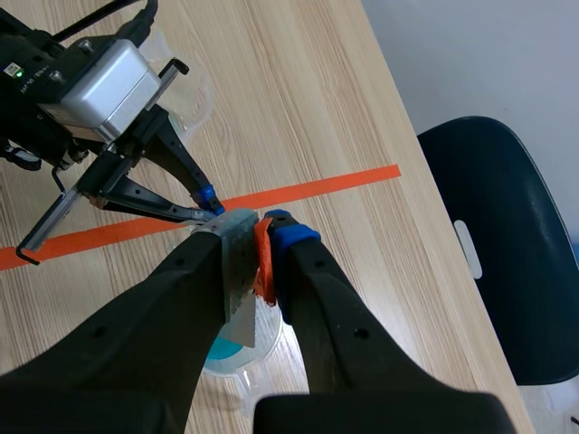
What is the distance between the camera and the spot at x=480, y=169 in inches? A rough figure will do. Use a full sentence. Answer: The photo places the spot at x=480, y=169 at a depth of 23 in.
Distance, the spot at x=480, y=169 to the spot at x=123, y=240 in inches? A rough figure will do. Use a full sentence. Answer: Taking depth into account, the spot at x=480, y=169 and the spot at x=123, y=240 are 22 in apart.
The spot at x=123, y=240 or the spot at x=559, y=170, which one's closer? Use a full sentence. Answer: Out of the spot at x=559, y=170 and the spot at x=123, y=240, closest to the camera is the spot at x=123, y=240.
I want to know how far the spot at x=419, y=334 is from the camera. In inches, please. A rough figure will do. Use a full sentence. Answer: In camera coordinates, the spot at x=419, y=334 has a depth of 19 in.
The spot at x=403, y=314 is less than 9 in from camera, true? Answer: No
Compute the depth of the spot at x=480, y=177 in camera coordinates. In inches, please. A rough figure will do. Use a full sentence. Answer: The spot at x=480, y=177 has a depth from the camera of 23 in.
What's the range from the camera to the spot at x=517, y=133 in inches? A rough figure will do. Use a full sentence. Answer: The depth of the spot at x=517, y=133 is 43 in.
